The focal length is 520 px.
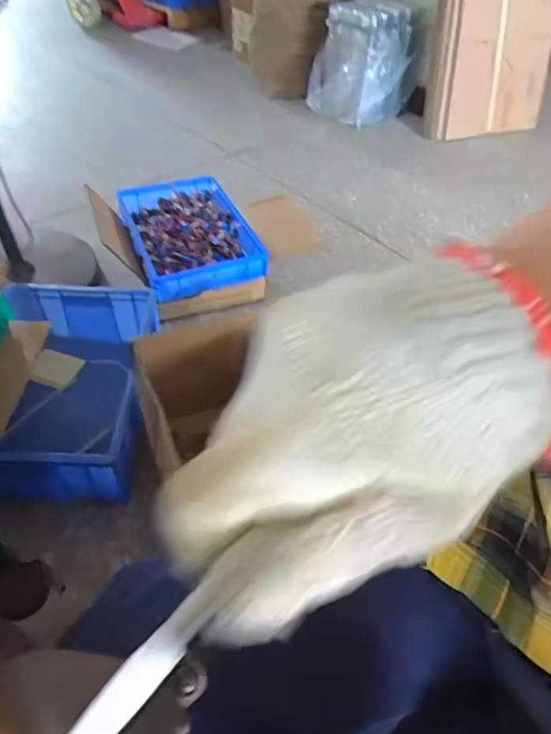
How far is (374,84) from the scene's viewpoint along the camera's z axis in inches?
80.40

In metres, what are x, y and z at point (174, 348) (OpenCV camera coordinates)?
(-0.188, -0.035, 0.965)

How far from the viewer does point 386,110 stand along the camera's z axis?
85.55 inches

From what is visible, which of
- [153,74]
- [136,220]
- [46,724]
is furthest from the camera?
[153,74]

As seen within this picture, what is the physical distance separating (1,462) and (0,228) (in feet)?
2.42

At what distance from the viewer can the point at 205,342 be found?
966 millimetres

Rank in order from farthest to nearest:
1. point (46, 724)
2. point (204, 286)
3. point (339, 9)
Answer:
1. point (339, 9)
2. point (204, 286)
3. point (46, 724)

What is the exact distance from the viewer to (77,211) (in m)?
1.56

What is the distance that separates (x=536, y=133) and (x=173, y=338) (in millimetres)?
2126

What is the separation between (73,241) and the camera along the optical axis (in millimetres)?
1500

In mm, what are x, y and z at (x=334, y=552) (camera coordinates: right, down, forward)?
(16, 49, 138)

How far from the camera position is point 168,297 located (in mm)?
1259

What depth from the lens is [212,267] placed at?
1210 mm

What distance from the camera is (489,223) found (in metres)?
1.61

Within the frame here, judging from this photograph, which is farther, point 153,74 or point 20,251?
point 153,74

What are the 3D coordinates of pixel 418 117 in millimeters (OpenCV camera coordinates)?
(631, -1098, 2278)

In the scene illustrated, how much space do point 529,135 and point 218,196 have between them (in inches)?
65.06

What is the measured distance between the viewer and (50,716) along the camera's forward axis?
0.416 feet

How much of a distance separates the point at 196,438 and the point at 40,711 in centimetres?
96.1

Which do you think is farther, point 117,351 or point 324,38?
point 324,38

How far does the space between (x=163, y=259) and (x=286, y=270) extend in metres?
0.43

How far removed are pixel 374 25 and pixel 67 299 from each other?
4.746ft

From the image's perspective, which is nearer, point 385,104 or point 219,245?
point 219,245
